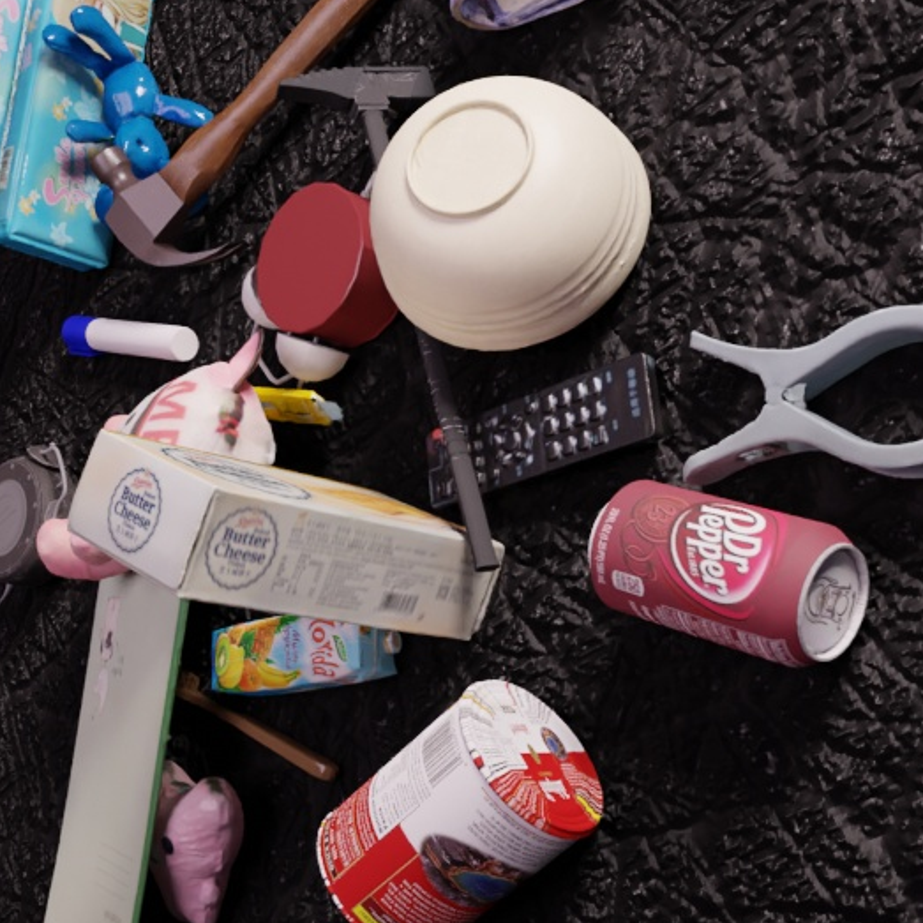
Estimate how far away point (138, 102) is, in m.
1.112
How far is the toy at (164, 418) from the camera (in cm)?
98.4
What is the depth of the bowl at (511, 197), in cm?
84.0
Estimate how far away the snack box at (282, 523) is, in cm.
83.5
